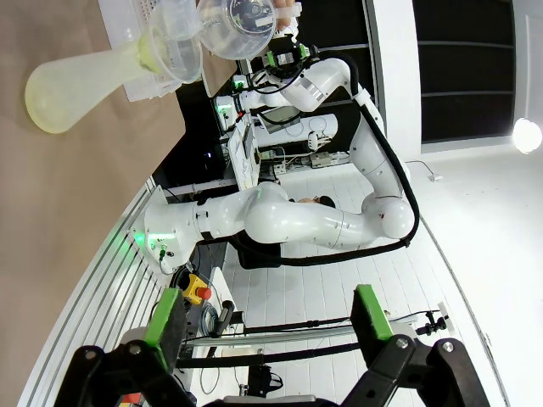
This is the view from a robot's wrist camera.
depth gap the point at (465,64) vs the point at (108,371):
3.70 m.
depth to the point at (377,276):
3.01 m.
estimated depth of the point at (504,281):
2.44 m.
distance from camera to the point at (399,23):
3.49 m.
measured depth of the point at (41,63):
0.31 m.
